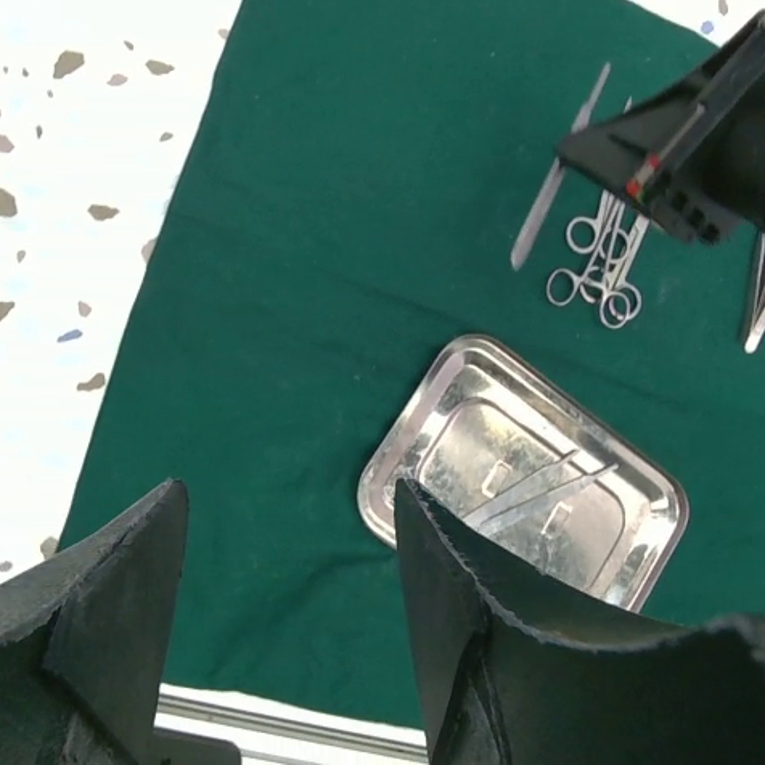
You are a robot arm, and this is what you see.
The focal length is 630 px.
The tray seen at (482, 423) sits 33.9 centimeters from the gripper's fingertips.
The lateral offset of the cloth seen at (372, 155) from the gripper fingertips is 4.3 centimeters right.
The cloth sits 45.2 centimeters from the camera.
